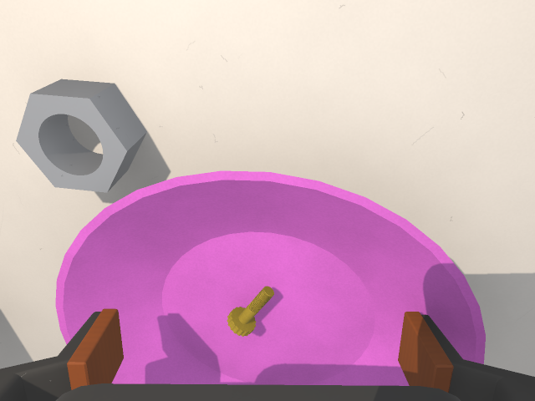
(1) Which way must you shift to be aligned with the surface at [503, 287]: left or right?
Solution: right
(2) From the tips of the fingers, how far forward along the approach axis is the bolt (centimeters)? Just the number.
Solution: 1.7
(3) For the next grasp on the nut, shift left or shift right?
Solution: left
